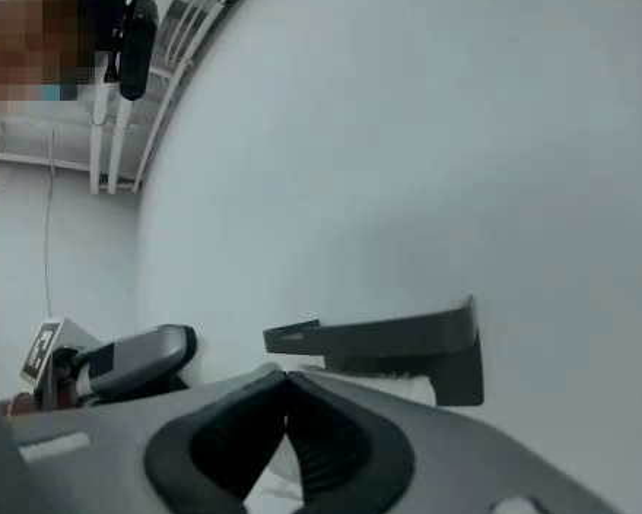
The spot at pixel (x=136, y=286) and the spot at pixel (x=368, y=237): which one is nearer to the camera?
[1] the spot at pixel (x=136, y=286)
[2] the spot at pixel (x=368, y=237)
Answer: 2
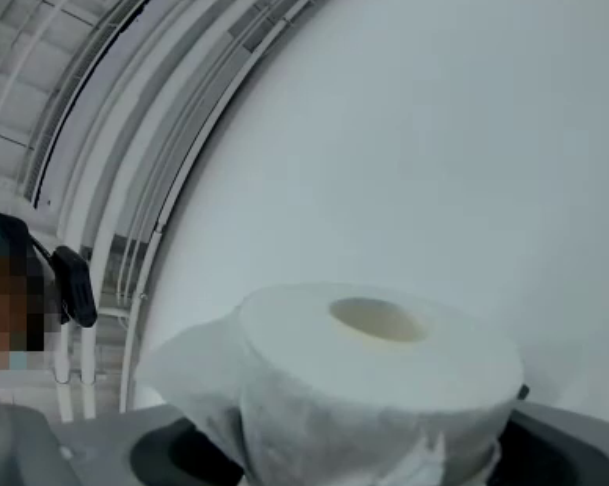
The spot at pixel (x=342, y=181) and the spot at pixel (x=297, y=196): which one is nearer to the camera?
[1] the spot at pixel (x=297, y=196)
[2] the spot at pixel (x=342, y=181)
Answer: 2
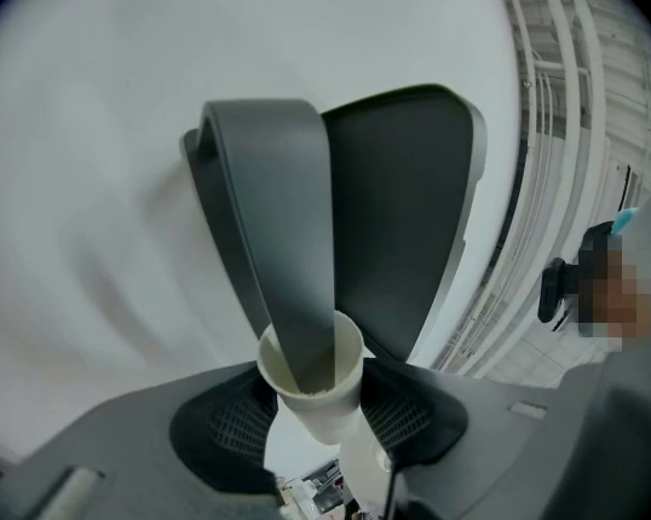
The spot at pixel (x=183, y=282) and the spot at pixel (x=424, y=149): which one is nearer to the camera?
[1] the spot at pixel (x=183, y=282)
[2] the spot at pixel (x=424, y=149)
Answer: 2
